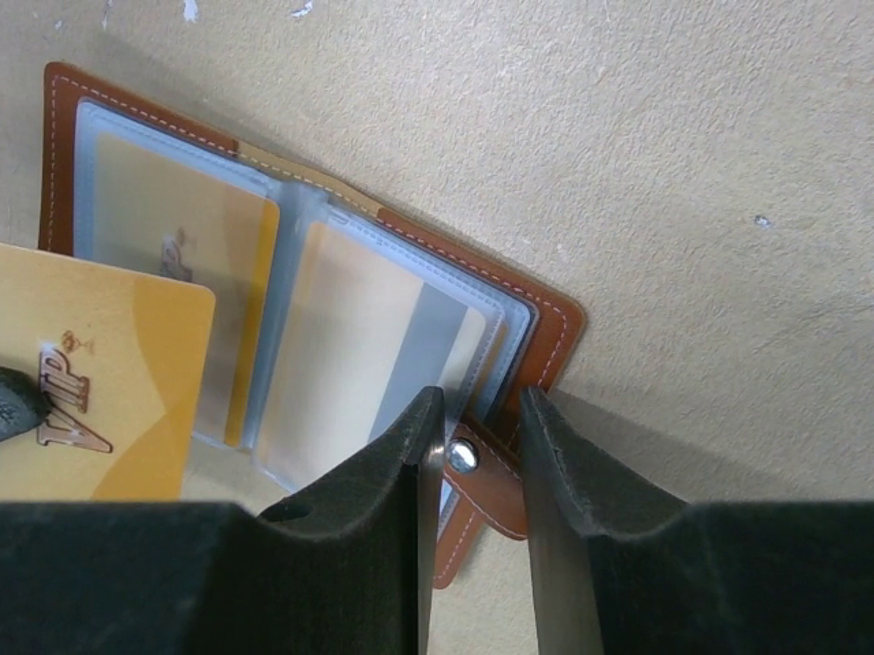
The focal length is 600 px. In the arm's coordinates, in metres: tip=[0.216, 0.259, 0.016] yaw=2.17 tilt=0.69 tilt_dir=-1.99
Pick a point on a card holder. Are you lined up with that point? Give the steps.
Card holder: at (373, 313)
Where the gripper would land if lowered straight down: (484, 394)
Error right in the picture: about -0.032 m
Error up in the picture: about 0.018 m
Picture right, in the arm's axes = (cos(yaw), sin(yaw)) = (cos(2.17), sin(2.17)) = (-0.564, 0.826)
Picture up, in the arm's axes = (-sin(yaw), cos(yaw)) = (-0.826, -0.564)
Move = error right * picture right + error up * picture up = -0.032 * (-0.564, 0.826) + 0.018 * (-0.826, -0.564) = (0.003, -0.037) m
Goal = tip + move = (0.216, 0.259) + (0.003, -0.037) = (0.219, 0.222) m
Length of the move = sqrt(0.003^2 + (-0.037)^2) = 0.037 m
Lined up (within 0.02 m)? 0.037 >= 0.02, so no
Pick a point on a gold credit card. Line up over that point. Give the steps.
Gold credit card: at (100, 328)
Where the gripper would land if lowered straight down: (484, 394)
Error right in the picture: about -0.072 m
Error up in the picture: about 0.022 m
Picture right, in the arm's axes = (cos(yaw), sin(yaw)) = (cos(2.17), sin(2.17)) = (-0.564, 0.826)
Picture up, in the arm's axes = (-sin(yaw), cos(yaw)) = (-0.826, -0.564)
Move = error right * picture right + error up * picture up = -0.072 * (-0.564, 0.826) + 0.022 * (-0.826, -0.564) = (0.022, -0.072) m
Goal = tip + move = (0.216, 0.259) + (0.022, -0.072) = (0.238, 0.187) m
Length of the move = sqrt(0.022^2 + (-0.072)^2) = 0.075 m
Lined up before the move (within 0.02 m)? 0.075 >= 0.02, so no
